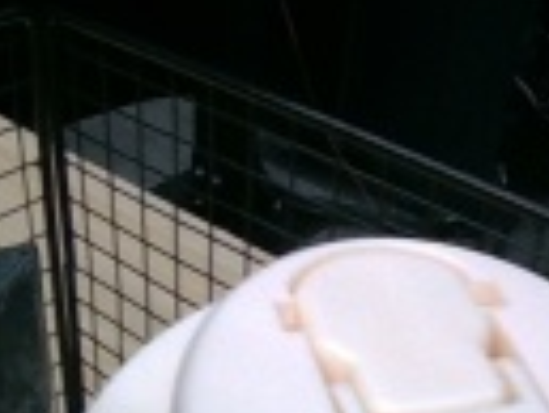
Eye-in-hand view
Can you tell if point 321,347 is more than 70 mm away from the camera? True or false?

True.

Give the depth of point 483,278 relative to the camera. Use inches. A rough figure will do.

4 in.

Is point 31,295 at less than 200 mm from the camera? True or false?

True.

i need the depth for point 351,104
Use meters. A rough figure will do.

1.66 m.

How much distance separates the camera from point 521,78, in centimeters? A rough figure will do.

171 cm.

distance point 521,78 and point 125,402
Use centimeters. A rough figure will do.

170 cm.

